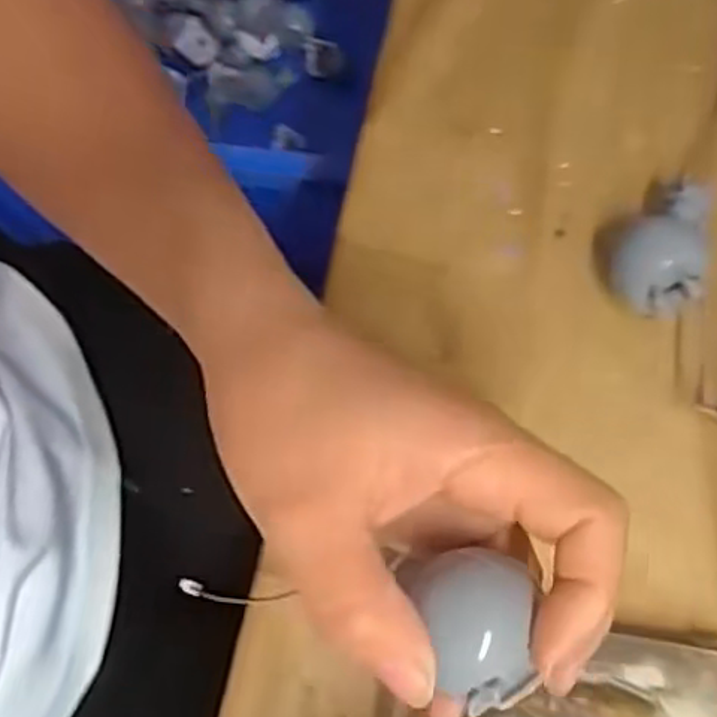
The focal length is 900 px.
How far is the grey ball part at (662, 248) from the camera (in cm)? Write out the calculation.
Edges: (668, 182), (668, 316)
Real span ≈ 5.1 cm
Apparent span = 316 - 182 = 134 px
Depth = focal length · real span / apparent span = 900 · 5.1 / 134 = 34.3 cm
